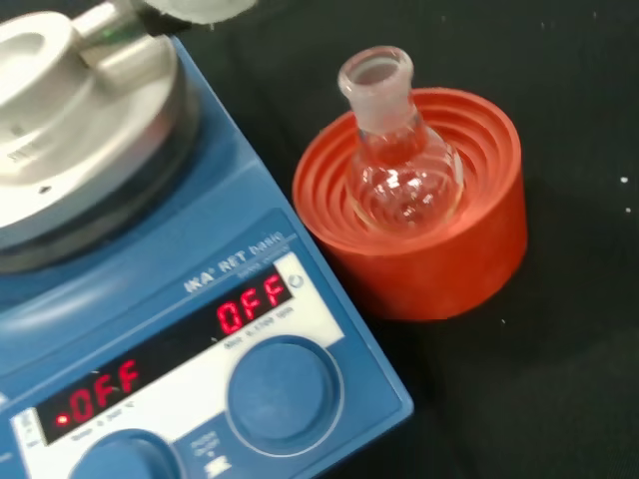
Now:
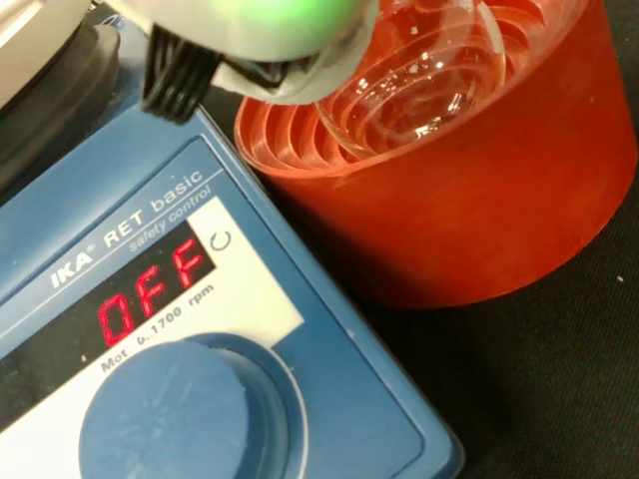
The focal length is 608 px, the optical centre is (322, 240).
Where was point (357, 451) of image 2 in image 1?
[369, 405]
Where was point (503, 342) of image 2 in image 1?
[437, 348]
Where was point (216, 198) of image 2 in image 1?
[292, 253]
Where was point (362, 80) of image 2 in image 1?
[375, 176]
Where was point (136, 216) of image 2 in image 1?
[240, 254]
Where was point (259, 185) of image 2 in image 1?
[317, 249]
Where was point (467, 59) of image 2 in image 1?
[440, 179]
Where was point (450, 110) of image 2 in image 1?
[425, 202]
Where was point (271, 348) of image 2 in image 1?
[325, 348]
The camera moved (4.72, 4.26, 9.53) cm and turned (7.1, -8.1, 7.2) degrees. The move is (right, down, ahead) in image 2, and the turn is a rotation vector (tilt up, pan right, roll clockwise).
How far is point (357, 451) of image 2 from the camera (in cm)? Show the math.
Same point in image 1: (369, 405)
Lens distortion: small
With the camera's turn undone = (369, 405) rotated by (-7.1, 8.1, -7.2) degrees = (488, 481)
Parallax in x = 488 - 357 = 131 px
Pixels from centre = 488 - 322 = 166 px
Depth = (focal length × move right - pixels from centre × move ahead) / parallax = (608 × 4.72 - 166 × 9.53) / 131 = (2869.76 - 1581.98) / 131 = 1287.78 / 131 = 9.8 cm
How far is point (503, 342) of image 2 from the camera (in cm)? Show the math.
Same point in image 1: (437, 348)
Lens distortion: small
With the camera's turn undone = (437, 348) rotated by (-7.1, 8.1, -7.2) degrees = (553, 412)
Parallax in y = 412 - 342 = 70 px
Pixels from centre = 412 - 240 = 172 px
Depth = (focal length × move down - pixels from centre × move ahead) / parallax = (608 × 4.26 - 172 × 9.53) / 70 = (2590.08 - 1639.16) / 70 = 950.92 / 70 = 13.6 cm
